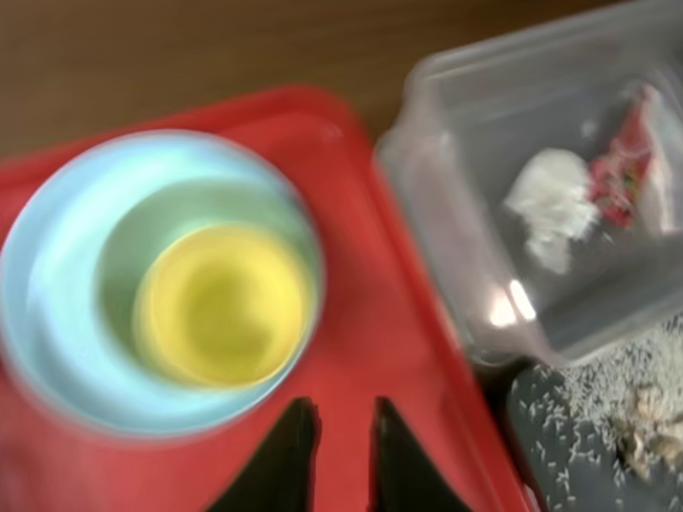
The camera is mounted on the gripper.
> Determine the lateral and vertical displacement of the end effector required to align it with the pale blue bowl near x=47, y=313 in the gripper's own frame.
Left by 0.176 meters, down by 0.077 meters.
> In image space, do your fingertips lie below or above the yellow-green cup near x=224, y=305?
Below.
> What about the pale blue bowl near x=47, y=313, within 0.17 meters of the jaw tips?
No.
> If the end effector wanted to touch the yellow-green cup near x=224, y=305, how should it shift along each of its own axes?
Left by 0.056 meters, down by 0.042 meters, forward by 0.112 meters.
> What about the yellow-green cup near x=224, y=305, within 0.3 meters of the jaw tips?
Yes.
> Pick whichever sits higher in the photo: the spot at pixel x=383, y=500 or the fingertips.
The fingertips.
